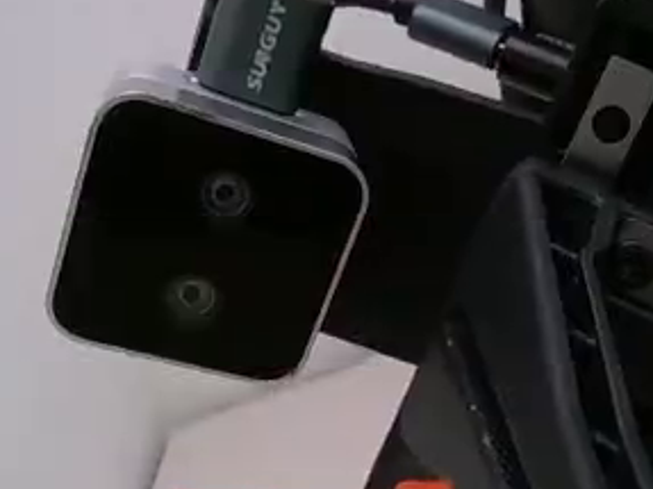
Measured from the camera, the point at (376,85) is 15 centimetres away.
Measured from the camera, the point at (597,355) is 10 centimetres away.
Measured from the camera, the point at (483,367) is 12 centimetres away.
